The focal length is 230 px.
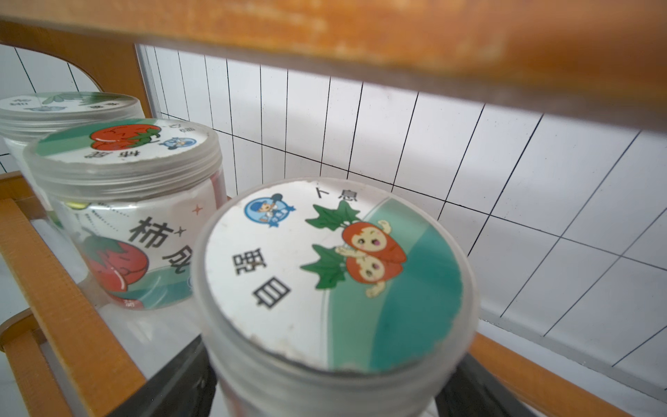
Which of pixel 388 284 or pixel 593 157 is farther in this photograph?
pixel 593 157

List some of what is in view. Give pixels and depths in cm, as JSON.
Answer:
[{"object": "seed container", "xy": [332, 275], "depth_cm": 6.1}]

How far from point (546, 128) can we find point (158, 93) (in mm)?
729

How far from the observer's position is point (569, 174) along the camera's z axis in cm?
26.5

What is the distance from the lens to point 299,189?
3.70 inches

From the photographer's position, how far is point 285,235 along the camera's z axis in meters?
0.072

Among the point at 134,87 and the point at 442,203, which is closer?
the point at 134,87

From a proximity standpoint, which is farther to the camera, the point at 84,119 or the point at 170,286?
the point at 84,119

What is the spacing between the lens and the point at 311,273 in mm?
61

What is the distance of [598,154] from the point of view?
248mm

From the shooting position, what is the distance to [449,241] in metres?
0.077

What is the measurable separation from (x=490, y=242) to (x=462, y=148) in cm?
13.6

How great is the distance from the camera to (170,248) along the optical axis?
0.423 feet

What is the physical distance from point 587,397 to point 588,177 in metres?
0.243

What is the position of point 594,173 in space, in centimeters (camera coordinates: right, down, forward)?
(29.7, -3.5, 25.5)

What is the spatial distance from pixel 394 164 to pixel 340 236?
30.9 centimetres

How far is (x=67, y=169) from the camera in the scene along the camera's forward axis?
0.099 m

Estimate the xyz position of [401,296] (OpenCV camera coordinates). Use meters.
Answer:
(0.019, 0.020, 0.058)
